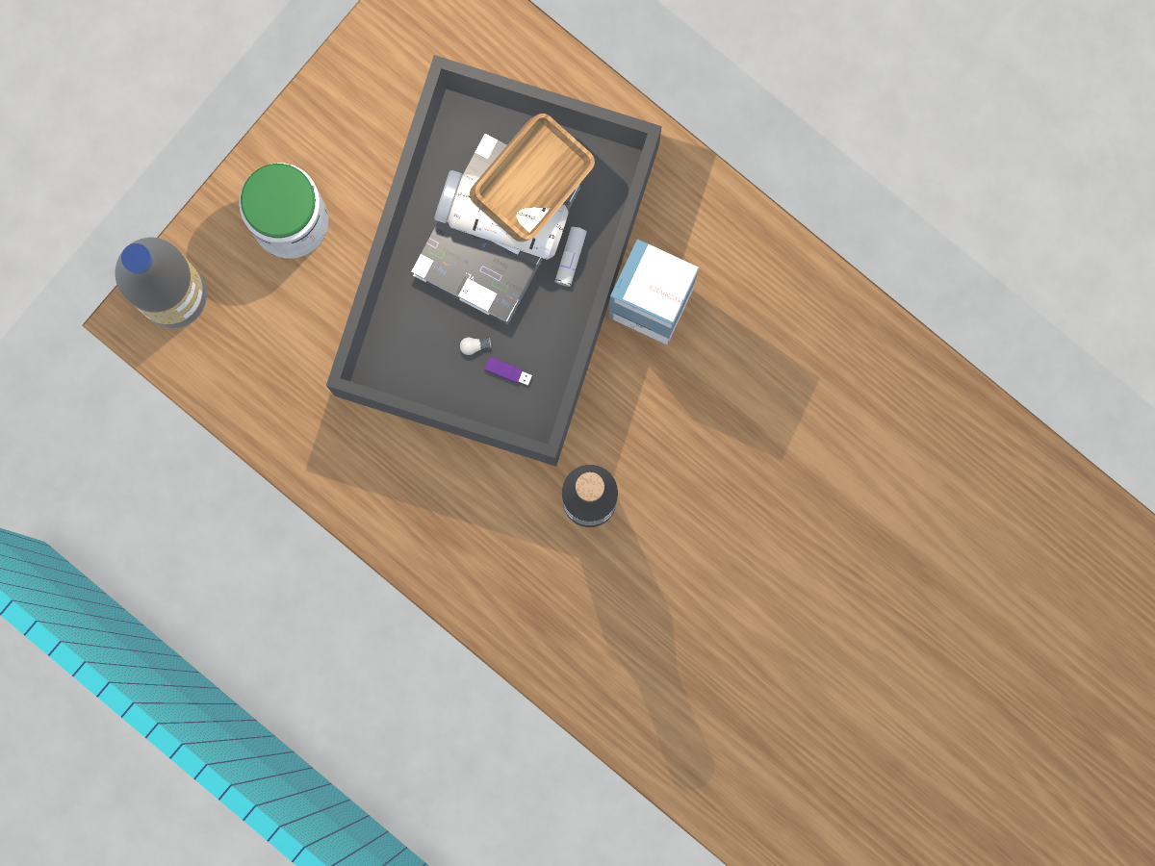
In this picture, how far from the camera is the battery at <571, 256>? [feet] A rough figure will do.
=> 12 ft
Is the spot at pixel <133, 252> more distant from the camera than 5.5 ft? Answer yes or no.
=> yes
Work out how far the jar at <284, 210> is from the camera's viewpoint. [feet] A rough figure will do.
=> 11 ft
Work out how far the USB stick at <507, 371> is from the camera's viewpoint. [feet] A rough figure will do.
=> 12 ft
What depth would a depth sensor at the camera report for the bottle at <161, 283>? [feet] A rough figure will do.
=> 11 ft
Calculate the distance from the jar at <284, 210> to the battery at <571, 256>. [feet] A rough figure will do.
=> 1 ft
From where this photo was taken, how far away is the spot at pixel <565, 502>? [feet] A rough figure will do.
=> 11 ft
Kindly provide the distance between the spot at pixel <133, 252> and the spot at pixel <565, 502>. [feet] A rough figure will do.
=> 2 ft
